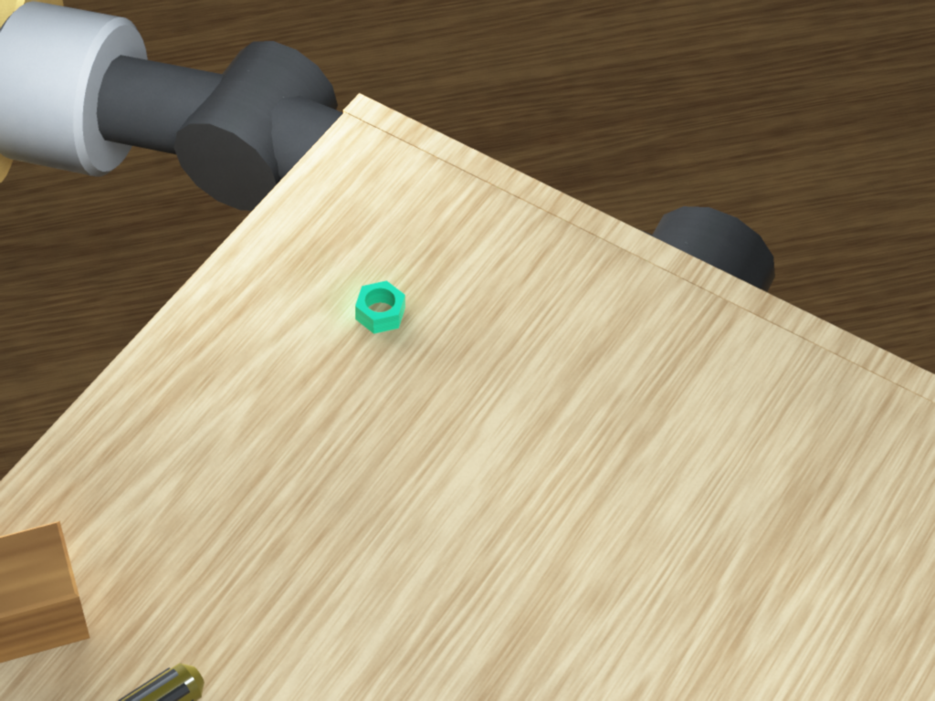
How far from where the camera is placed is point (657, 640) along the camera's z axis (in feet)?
1.676

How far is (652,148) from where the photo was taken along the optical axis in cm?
267.5

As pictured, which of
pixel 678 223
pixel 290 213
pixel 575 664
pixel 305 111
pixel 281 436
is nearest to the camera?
pixel 575 664

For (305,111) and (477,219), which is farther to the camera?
(305,111)

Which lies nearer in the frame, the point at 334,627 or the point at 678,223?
the point at 334,627

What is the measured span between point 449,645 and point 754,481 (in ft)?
0.319

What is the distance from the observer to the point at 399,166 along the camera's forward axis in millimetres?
605

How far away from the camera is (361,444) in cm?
54.4

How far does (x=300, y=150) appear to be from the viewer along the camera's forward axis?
2.855ft

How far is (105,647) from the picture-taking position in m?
0.505

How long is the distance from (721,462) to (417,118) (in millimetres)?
2184

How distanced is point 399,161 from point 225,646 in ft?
0.562

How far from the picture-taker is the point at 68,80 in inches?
34.95

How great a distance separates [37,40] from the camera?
896mm

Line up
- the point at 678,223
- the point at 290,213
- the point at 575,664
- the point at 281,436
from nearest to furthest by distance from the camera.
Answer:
the point at 575,664 → the point at 281,436 → the point at 290,213 → the point at 678,223

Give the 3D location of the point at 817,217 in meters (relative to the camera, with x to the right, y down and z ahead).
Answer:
(0.459, -0.174, 2.609)

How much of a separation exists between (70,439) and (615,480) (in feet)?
0.488

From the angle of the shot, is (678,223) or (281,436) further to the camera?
(678,223)

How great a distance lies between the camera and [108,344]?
2.455 m

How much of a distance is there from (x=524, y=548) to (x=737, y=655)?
62 millimetres

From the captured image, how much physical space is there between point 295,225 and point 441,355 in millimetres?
64

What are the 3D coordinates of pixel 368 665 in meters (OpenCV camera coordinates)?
(-0.025, 0.080, 0.504)

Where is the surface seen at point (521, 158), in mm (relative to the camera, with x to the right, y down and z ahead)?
(73, -257, 2657)
